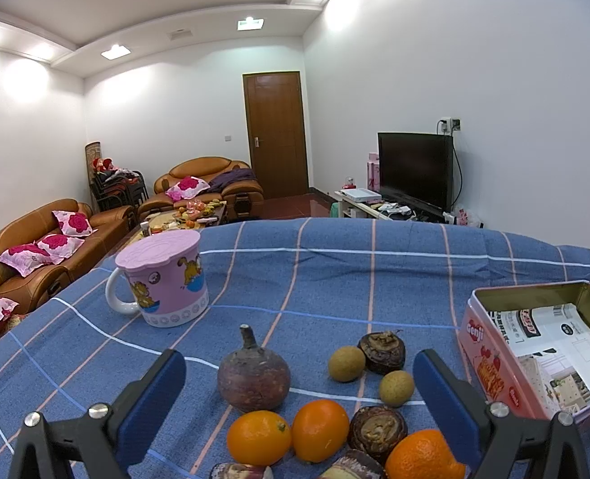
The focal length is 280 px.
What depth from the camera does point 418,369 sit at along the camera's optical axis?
9.5 centimetres

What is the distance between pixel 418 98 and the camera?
1623 millimetres

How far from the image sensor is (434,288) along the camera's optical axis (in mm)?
268

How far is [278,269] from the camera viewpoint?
0.33 metres

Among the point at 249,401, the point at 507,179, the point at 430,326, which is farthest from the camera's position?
the point at 507,179

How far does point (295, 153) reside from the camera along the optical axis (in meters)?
4.26

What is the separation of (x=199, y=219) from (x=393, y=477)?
192.3cm

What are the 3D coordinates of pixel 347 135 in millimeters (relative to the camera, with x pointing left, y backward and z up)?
(-575, -2909, 1177)

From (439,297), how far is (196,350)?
250 mm

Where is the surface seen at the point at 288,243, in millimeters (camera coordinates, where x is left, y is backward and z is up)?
(8, -344, -5)

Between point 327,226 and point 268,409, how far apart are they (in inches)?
9.34

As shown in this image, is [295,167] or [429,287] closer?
[429,287]

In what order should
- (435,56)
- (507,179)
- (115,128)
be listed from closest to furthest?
(507,179), (435,56), (115,128)

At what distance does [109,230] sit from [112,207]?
44.66 inches

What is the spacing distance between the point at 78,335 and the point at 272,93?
4.36 m

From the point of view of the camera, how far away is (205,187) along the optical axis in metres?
3.26

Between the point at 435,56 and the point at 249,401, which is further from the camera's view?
the point at 435,56

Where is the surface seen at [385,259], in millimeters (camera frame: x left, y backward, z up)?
(-101, -299, -21)

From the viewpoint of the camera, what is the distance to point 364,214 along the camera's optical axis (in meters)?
2.00

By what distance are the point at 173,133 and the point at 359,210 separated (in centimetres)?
316.1

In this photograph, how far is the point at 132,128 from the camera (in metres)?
3.48

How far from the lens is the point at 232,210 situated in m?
3.19

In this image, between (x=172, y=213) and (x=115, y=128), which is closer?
(x=172, y=213)
